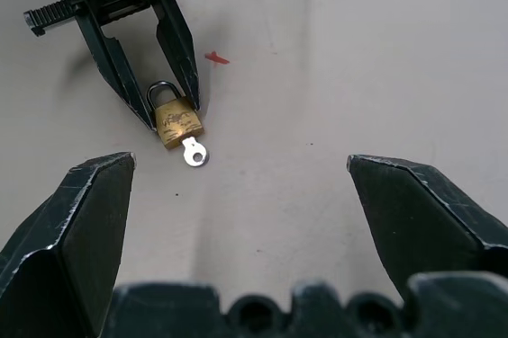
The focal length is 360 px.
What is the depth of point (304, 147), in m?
0.183
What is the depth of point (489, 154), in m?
0.173
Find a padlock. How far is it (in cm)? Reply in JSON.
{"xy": [178, 124], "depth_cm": 18.4}
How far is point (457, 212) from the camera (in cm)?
6.4
